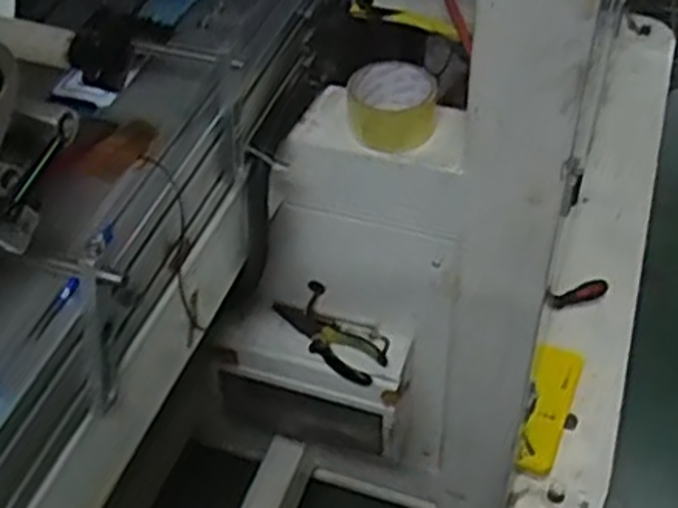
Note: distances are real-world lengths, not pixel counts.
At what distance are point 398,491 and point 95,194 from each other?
0.799 metres

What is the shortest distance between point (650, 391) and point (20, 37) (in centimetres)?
125.9

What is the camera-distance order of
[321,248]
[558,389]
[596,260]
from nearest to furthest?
[321,248] < [558,389] < [596,260]

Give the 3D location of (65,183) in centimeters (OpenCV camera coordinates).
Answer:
(-20.4, -5.3, 65.7)

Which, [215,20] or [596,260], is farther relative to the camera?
[596,260]

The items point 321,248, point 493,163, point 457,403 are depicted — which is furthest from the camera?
point 457,403

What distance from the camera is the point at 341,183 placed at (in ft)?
2.869

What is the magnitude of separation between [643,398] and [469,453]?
0.465 m

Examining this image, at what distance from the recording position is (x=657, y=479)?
4.570 ft

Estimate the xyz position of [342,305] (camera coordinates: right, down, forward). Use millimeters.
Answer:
(5, 61, 1034)

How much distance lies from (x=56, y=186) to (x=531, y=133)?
40.0 cm

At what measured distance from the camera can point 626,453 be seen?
1.428 metres

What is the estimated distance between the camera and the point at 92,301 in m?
0.609

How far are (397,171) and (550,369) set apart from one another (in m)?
0.725

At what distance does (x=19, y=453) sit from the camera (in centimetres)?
58.7

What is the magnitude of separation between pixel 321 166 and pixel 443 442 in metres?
0.495

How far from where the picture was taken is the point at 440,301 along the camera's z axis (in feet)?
3.184

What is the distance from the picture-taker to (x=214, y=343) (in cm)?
105.4

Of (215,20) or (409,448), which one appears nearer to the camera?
(215,20)

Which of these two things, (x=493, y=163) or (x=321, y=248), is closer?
(x=493, y=163)

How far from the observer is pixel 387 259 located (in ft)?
3.099

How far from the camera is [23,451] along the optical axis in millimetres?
592

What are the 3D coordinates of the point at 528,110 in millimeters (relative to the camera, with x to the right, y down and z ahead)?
(164, -124, 743)
